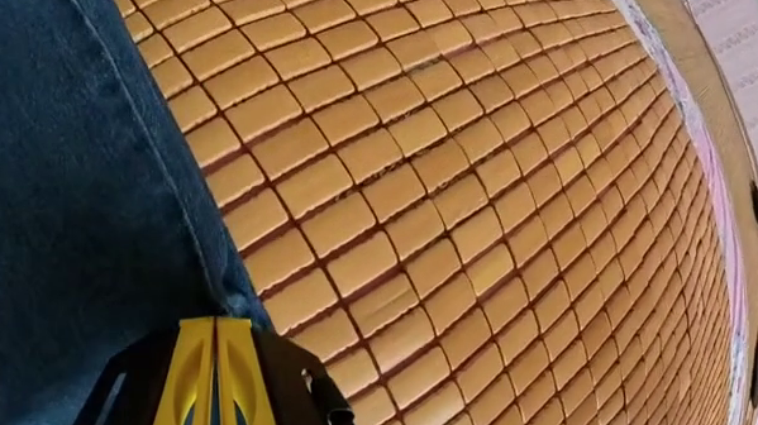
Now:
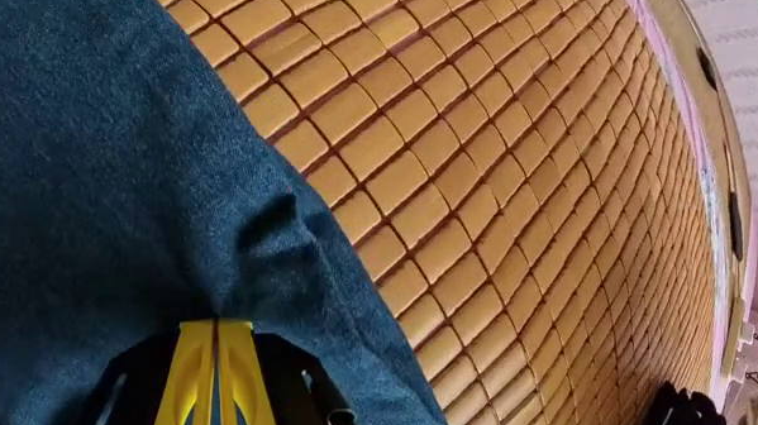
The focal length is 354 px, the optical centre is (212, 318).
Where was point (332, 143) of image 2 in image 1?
[398, 412]
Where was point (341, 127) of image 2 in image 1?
[411, 396]
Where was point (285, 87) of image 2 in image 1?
[370, 353]
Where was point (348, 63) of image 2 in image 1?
[436, 325]
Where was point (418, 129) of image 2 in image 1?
[480, 392]
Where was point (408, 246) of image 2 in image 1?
out of view
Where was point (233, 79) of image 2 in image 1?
[323, 340]
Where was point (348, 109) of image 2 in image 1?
[423, 377]
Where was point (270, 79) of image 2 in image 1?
[358, 342]
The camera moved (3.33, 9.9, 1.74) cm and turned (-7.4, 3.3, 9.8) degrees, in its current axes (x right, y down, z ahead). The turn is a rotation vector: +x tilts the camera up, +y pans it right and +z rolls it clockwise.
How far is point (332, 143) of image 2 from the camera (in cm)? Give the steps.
Same point in image 1: (398, 412)
Lens distortion: too large to triangulate
Estimated depth: about 16.1 cm
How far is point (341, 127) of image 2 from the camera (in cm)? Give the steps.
Same point in image 1: (411, 396)
Lens distortion: too large to triangulate
Estimated depth: about 15.9 cm
